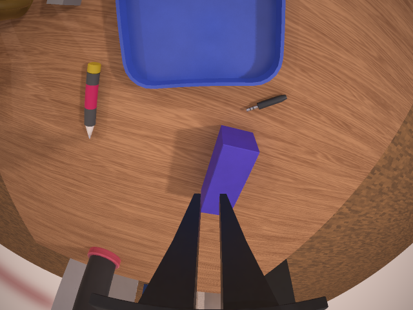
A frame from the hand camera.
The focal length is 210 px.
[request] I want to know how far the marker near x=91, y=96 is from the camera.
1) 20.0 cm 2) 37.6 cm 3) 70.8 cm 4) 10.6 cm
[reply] 1
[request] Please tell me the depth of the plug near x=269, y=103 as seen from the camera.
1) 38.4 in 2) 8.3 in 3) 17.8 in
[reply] 2
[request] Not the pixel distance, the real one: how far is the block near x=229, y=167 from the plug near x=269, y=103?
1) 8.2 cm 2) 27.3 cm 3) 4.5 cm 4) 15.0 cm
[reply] 1
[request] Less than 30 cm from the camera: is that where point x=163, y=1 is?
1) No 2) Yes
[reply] 2
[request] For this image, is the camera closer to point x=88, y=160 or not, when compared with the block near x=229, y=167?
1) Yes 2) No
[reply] 2
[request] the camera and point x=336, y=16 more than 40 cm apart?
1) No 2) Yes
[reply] 1
